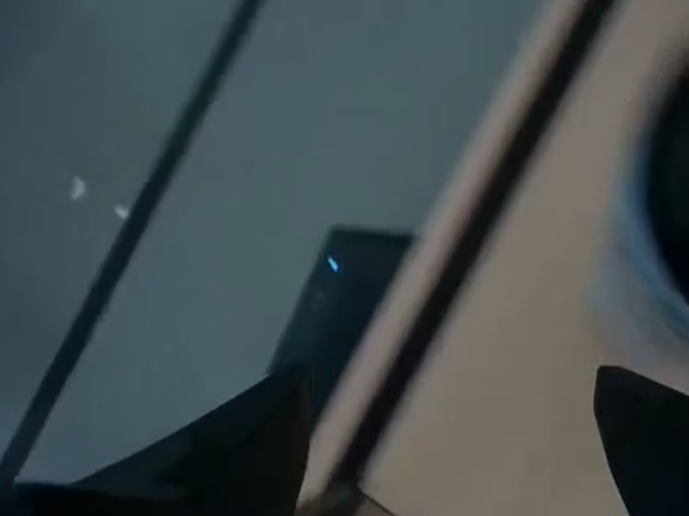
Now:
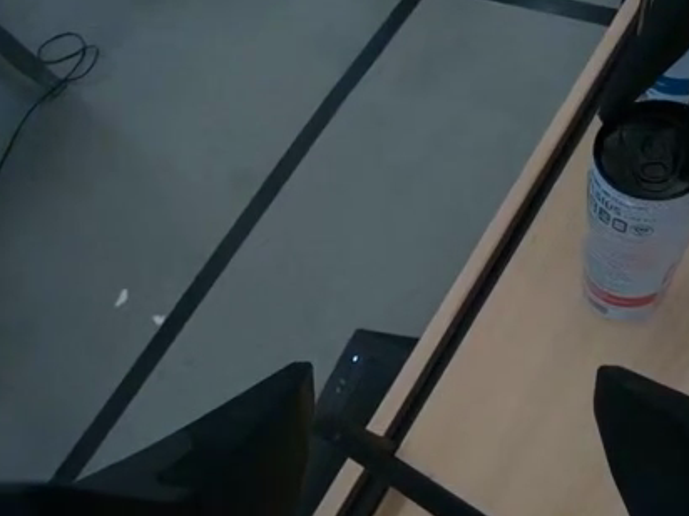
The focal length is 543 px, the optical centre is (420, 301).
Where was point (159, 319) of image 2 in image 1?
[123, 212]
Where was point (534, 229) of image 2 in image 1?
[578, 99]
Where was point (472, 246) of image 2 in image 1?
[472, 105]
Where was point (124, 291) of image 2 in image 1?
[79, 182]
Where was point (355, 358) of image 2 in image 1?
[334, 267]
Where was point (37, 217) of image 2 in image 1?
out of view
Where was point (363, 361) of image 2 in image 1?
[343, 273]
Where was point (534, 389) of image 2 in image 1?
[580, 388]
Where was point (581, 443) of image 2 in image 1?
hidden
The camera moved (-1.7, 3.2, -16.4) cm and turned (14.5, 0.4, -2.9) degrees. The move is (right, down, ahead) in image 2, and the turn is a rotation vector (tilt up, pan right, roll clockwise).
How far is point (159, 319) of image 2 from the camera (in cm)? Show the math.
Same point in image 1: (123, 212)
Lens distortion: small
Without the rotation = (123, 212) rotated by (-14.5, -0.4, 2.9) degrees = (123, 335)
Shift in x = 123 - 159 = -36 px
Pixels from centre = 123 - 420 = -297 px
Depth = (focal length * move right - pixels from centre * move ahead) / shift = (543 * (-1.7) - (-297) * (-16.4)) / (-36) = (-923.1 - 4870.8) / (-36) = -5793.9 / (-36) = 160.9 cm
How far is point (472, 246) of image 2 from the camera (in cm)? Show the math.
Same point in image 1: (472, 105)
Lens distortion: small
Without the rotation = (472, 105) rotated by (-14.5, -0.4, 2.9) degrees = (471, 253)
Shift in y = 253 - 246 = 7 px, too small to triangulate
Depth by eye ~ 143.5 cm
